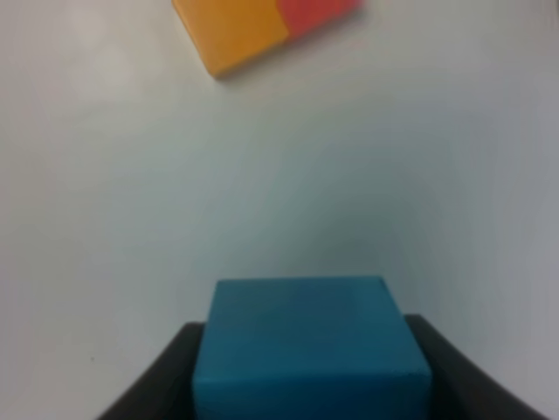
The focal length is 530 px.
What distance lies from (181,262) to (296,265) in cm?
6.6

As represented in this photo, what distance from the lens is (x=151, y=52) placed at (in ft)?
0.91

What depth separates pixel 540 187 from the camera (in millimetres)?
319

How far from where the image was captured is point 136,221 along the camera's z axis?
0.29 metres

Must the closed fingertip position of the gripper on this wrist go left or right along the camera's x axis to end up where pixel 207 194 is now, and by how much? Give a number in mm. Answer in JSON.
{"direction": "left", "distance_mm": 44}

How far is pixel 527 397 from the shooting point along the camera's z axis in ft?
0.29

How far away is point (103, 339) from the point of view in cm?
30.6

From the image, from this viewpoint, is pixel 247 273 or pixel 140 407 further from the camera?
pixel 247 273

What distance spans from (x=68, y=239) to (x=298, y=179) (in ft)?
0.43

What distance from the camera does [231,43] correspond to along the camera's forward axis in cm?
25.1

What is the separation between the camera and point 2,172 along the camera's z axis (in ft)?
0.93

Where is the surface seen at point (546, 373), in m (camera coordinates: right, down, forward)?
(0.044, 0.027, 0.090)

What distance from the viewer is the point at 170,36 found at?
0.28m

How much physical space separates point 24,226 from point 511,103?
10.97 inches

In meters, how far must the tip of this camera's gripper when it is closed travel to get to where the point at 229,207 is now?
0.18

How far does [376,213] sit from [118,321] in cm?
16.0

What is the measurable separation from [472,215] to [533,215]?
38mm

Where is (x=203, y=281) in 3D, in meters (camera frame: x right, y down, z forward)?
(-0.045, 0.040, 0.306)

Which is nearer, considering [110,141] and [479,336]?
[479,336]

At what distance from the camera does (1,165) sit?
282mm

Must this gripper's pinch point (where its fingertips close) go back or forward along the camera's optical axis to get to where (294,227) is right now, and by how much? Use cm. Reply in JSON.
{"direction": "forward", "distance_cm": 18.6}

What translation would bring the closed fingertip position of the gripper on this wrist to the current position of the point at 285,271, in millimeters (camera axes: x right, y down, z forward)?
(0, 6, 191)

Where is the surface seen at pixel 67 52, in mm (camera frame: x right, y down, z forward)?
(-109, -80, 273)

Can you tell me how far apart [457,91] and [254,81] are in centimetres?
11.4

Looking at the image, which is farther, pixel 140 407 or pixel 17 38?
pixel 17 38
